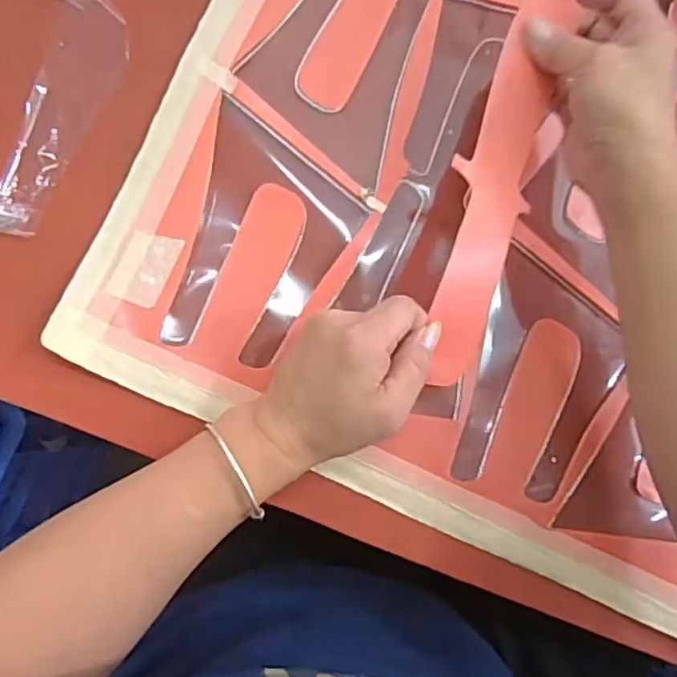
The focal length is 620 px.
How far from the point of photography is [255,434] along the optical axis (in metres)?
0.324

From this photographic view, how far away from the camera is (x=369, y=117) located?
405 mm

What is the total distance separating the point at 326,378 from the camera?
319 mm

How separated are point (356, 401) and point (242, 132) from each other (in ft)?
0.624

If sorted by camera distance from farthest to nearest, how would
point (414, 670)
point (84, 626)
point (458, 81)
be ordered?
point (458, 81) → point (414, 670) → point (84, 626)

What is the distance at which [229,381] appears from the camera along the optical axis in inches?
14.64

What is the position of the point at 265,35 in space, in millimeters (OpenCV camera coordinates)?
(-47, -193, 402)

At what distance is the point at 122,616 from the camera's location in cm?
29.2

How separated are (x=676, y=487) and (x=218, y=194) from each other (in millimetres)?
305

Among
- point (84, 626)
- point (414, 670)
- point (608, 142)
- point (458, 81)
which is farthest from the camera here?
point (458, 81)

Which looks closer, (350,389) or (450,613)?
(350,389)

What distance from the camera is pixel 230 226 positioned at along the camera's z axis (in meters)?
0.385

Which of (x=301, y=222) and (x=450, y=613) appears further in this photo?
(x=450, y=613)

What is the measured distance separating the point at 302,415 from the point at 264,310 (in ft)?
0.279

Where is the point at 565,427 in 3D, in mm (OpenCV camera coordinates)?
(144, 57, 395)

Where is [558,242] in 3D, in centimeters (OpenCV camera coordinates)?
(15.4, -6.6, 44.0)

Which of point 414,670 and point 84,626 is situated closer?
point 84,626

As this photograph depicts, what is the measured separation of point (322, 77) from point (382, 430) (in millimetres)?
235

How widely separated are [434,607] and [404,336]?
0.229 m

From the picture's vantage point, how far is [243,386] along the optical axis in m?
0.372

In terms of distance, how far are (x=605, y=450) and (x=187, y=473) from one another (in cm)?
26.1

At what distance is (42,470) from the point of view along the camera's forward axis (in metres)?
0.734

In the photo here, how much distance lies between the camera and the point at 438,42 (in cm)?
41.2
